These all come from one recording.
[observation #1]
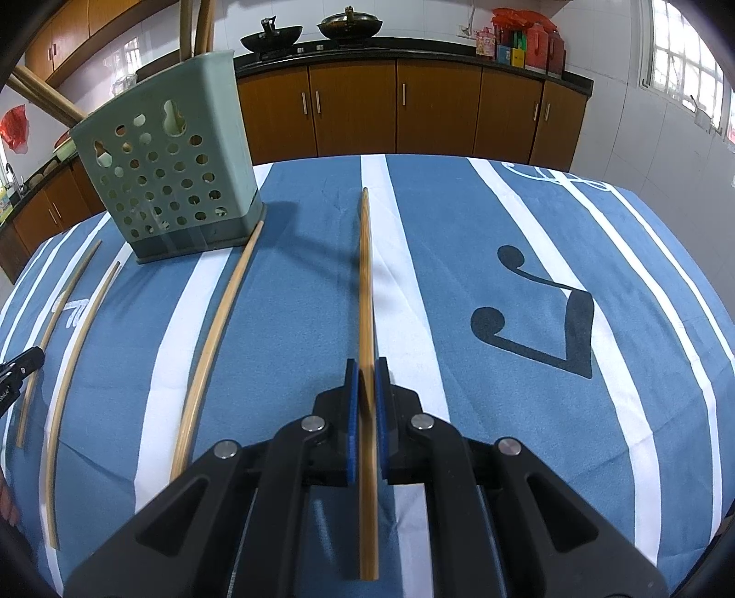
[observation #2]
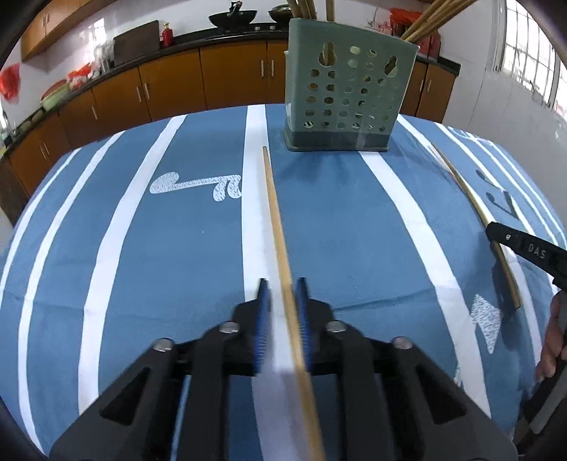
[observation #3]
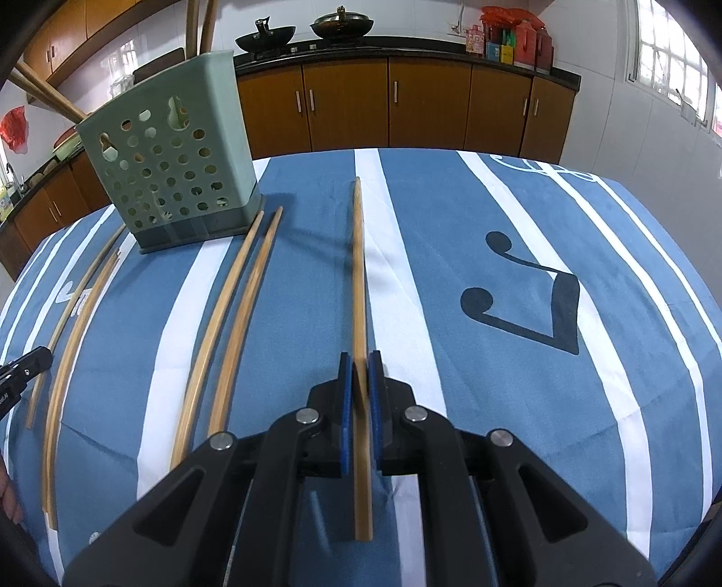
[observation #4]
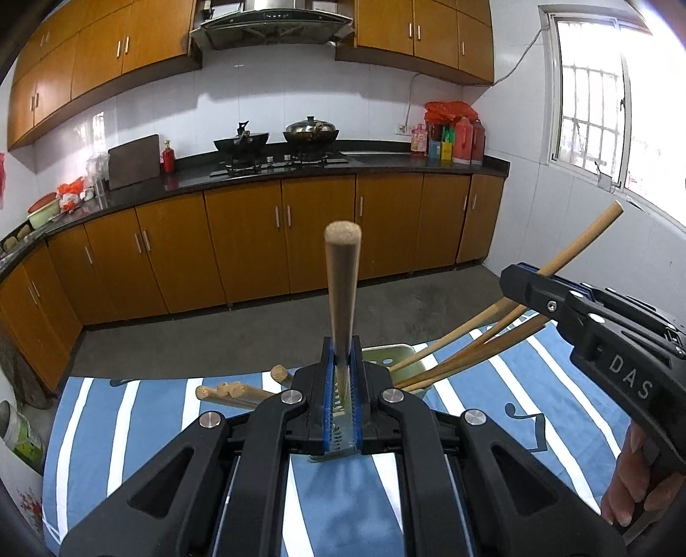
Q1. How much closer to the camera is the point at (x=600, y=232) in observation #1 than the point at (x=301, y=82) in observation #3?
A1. 722 mm.

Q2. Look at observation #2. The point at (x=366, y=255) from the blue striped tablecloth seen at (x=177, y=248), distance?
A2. About 136 mm.

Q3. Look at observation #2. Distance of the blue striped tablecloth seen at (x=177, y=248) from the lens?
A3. About 147 mm.

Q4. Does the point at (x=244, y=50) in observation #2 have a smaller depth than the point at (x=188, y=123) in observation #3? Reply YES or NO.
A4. NO.

